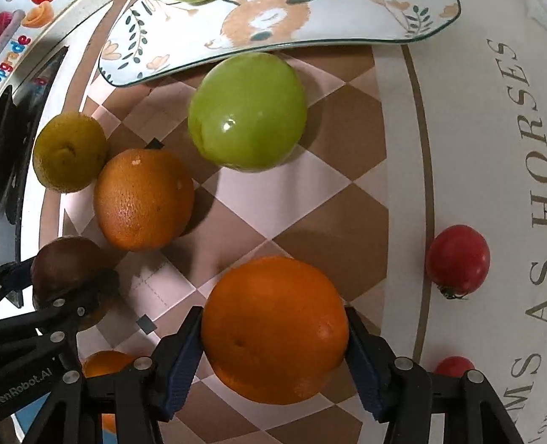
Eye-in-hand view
**Question:** i need the depth for the surface at x=370, y=129
Report lengths in millimeters. Roughly is fine.
**Answer:** 125 mm from the camera.

**Question:** What is the depth value of the surface at x=393, y=65 (millimeters)? Roughly is fine.
**Answer:** I'd estimate 123 mm.

**Question:** Give the 3D distance separating the surface at x=415, y=251 and the surface at x=202, y=387. Report lengths in millimeters. Roughly is fine.
**Answer:** Roughly 148 mm in a straight line.

**Question:** Between the surface at x=117, y=181 and the surface at x=202, y=387, which is at greater depth?
**Answer:** The surface at x=202, y=387 is the more distant one.

